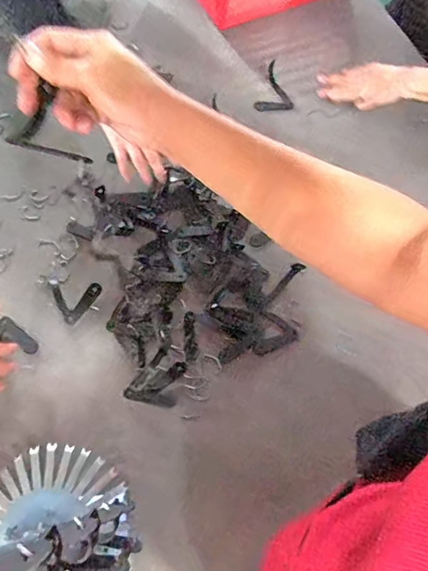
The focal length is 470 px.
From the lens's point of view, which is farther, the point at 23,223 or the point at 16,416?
the point at 23,223

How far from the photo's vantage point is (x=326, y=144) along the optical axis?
0.904m

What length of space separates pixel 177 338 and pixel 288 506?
0.277 metres

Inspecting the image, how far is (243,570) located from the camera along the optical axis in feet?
2.010

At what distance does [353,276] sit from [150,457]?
41.9 cm

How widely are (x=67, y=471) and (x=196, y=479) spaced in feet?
0.565

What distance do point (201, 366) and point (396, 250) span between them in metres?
0.411

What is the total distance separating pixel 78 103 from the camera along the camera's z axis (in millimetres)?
367

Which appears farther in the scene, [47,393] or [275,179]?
[47,393]

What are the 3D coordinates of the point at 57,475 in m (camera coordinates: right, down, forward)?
(-0.195, 0.236, 0.578)

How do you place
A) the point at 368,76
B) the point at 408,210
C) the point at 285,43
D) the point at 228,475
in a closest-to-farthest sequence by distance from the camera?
the point at 408,210
the point at 228,475
the point at 368,76
the point at 285,43

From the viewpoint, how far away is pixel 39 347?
686 mm

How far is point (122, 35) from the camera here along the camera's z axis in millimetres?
893

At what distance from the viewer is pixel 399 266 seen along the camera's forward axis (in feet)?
1.111

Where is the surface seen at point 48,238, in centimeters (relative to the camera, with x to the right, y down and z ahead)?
(-26.9, -7.6, 75.3)

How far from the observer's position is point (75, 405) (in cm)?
65.2

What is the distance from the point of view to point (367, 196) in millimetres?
335

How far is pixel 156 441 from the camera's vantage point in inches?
25.36

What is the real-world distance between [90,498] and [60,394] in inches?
6.06

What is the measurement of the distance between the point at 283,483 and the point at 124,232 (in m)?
0.444

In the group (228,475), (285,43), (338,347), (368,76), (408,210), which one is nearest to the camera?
(408,210)

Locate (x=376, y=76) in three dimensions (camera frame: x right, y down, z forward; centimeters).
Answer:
(30.5, -39.2, 87.5)
